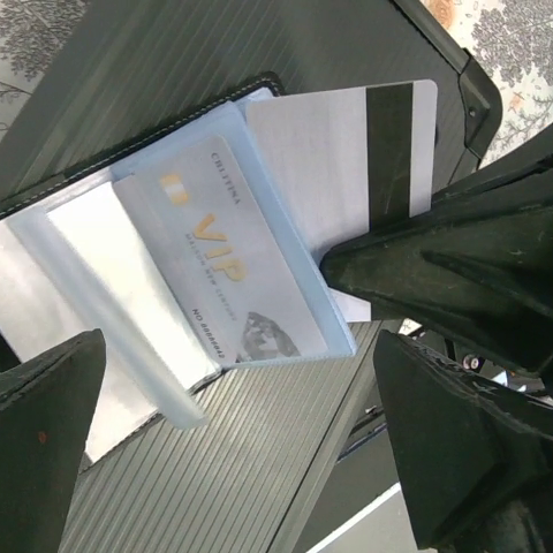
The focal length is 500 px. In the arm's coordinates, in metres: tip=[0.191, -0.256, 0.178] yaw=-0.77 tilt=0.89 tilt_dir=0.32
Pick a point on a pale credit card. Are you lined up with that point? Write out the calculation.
Pale credit card: pixel (188, 198)
Spot straight below the gripper: (176, 314)
Gap right in the picture: about -0.004 m
Gap up in the picture: about 0.045 m
Picture right, in the arm's axes = (cos(yaw), sin(yaw)) = (cos(-0.77), sin(-0.77)) = (0.718, -0.696)
Picture up, in the arm's axes = (-sin(yaw), cos(yaw)) = (0.696, 0.718)
Move = gap right * picture right + gap up * picture up = -0.004 * (0.718, -0.696) + 0.045 * (0.696, 0.718) = (0.028, 0.035) m
New position = tip + move = (0.191, -0.256) + (0.028, 0.035) = (0.219, -0.221) m
Distance to move = sqrt(0.028^2 + 0.035^2) = 0.045 m
Lined up (within 0.02 m)? 0.045 >= 0.02, so no
